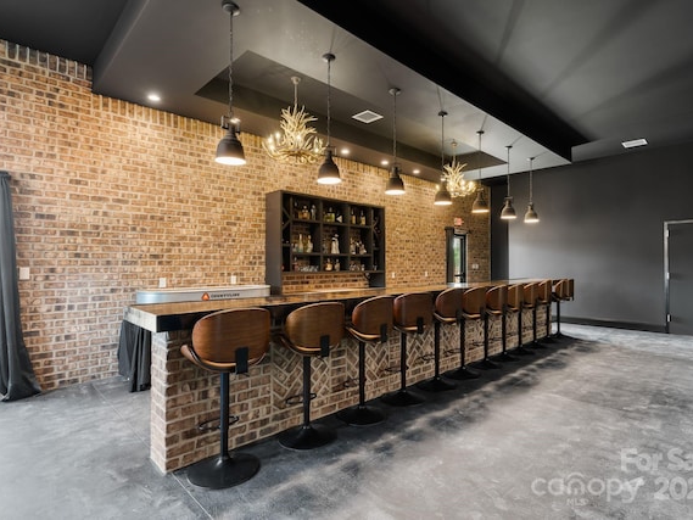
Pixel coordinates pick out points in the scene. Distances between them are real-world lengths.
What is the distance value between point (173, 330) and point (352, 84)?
124 inches

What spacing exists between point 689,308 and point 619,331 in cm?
121

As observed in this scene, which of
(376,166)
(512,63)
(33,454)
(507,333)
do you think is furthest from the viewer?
(376,166)

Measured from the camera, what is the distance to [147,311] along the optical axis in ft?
7.85

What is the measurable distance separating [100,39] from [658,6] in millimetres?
5095

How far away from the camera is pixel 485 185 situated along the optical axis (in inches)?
393

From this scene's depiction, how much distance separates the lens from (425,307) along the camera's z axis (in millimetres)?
3484

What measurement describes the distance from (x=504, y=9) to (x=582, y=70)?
168 cm

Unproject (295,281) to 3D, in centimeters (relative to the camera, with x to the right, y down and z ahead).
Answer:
(-80, 35, 594)

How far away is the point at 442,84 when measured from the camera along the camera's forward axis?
4.02 m

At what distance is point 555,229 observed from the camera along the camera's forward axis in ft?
28.4

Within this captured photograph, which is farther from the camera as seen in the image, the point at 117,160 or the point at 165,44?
the point at 117,160

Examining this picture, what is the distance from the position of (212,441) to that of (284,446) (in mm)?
497

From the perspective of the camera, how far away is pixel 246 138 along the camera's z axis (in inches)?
212

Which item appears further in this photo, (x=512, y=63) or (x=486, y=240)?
(x=486, y=240)

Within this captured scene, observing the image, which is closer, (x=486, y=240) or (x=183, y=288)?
(x=183, y=288)

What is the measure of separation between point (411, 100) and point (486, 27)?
1.16 metres

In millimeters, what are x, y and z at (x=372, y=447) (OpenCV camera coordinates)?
(186, 1347, 2691)

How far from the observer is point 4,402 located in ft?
11.9

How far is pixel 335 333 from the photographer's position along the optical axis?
9.15 ft

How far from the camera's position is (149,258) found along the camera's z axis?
4541 mm

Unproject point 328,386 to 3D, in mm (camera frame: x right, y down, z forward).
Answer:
(-156, 1106, 3283)

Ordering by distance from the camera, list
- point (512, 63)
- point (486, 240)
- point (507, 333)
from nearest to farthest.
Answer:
point (512, 63) → point (507, 333) → point (486, 240)
